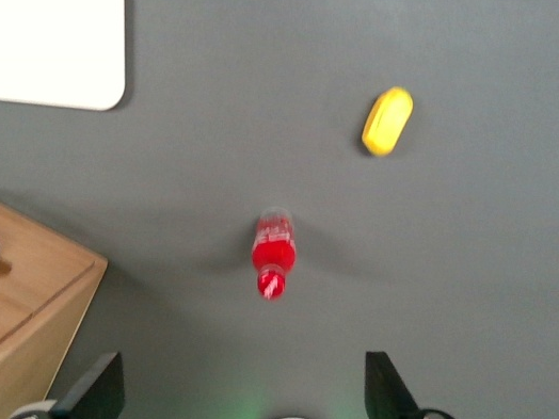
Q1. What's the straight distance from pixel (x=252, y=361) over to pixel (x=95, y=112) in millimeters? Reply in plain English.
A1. Between pixel (x=252, y=361) and pixel (x=95, y=112), the distance is 437 mm.

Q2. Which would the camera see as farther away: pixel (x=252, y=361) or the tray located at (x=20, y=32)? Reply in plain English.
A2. Of pixel (x=252, y=361) and the tray located at (x=20, y=32), the more distant from the viewpoint is pixel (x=252, y=361).

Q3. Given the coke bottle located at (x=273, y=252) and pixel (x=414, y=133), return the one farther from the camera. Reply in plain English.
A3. Comparing the coke bottle located at (x=273, y=252) with pixel (x=414, y=133), the object at greater depth is pixel (x=414, y=133).

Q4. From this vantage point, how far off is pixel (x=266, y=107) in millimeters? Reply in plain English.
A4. Pixel (x=266, y=107) sits 537 mm from the camera.

